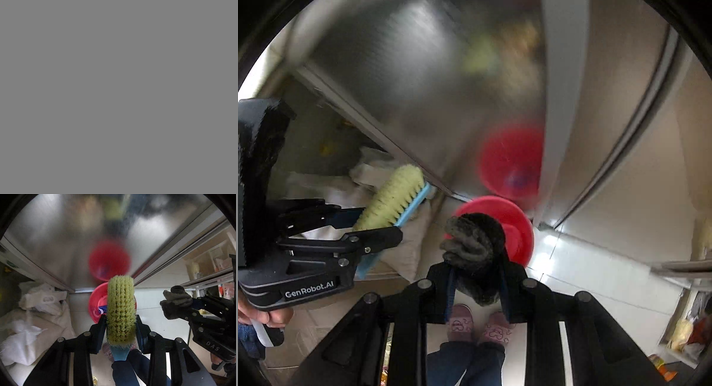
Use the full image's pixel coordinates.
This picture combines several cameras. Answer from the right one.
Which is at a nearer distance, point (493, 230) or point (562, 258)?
point (493, 230)

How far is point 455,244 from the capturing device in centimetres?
10.0

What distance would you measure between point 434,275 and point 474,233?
1.31 inches

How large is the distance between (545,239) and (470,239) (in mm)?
605

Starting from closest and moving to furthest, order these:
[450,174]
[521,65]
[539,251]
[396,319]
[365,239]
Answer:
[396,319]
[521,65]
[365,239]
[450,174]
[539,251]

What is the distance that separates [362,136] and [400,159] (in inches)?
6.75

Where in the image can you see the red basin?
(516, 226)

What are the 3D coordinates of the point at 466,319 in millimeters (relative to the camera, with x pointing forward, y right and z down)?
(591, -39, 450)

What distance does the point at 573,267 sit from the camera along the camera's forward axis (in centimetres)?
58.0

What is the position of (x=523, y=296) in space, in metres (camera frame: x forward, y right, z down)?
(0.074, 0.022, 0.044)

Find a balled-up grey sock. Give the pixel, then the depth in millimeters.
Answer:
(473, 243), 97 millimeters

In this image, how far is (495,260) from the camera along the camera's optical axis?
0.332 feet

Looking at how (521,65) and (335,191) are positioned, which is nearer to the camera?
(521,65)

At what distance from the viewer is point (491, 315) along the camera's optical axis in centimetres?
59.6

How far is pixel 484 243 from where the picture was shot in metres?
0.099

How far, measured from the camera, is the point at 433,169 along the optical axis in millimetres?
444

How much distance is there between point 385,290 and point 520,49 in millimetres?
724

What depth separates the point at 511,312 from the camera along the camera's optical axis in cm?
6.6

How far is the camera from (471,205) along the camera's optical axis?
17.86 inches
